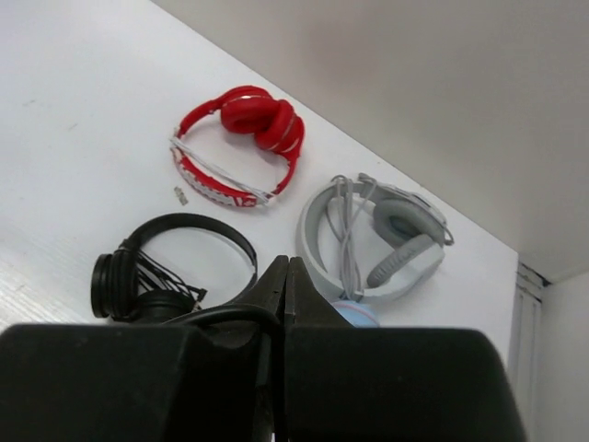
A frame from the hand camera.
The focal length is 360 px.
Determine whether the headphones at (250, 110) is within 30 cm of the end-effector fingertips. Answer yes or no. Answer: no
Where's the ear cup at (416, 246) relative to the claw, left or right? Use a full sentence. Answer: Relative to the end effector, the ear cup at (416, 246) falls on the right.
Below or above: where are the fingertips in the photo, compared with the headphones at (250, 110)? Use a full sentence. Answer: The fingertips appear below the headphones at (250, 110) in the photo.
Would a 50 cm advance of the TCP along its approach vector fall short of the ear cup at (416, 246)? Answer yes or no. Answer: no
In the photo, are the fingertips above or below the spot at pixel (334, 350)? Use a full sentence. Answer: In the photo, the fingertips are above the spot at pixel (334, 350).
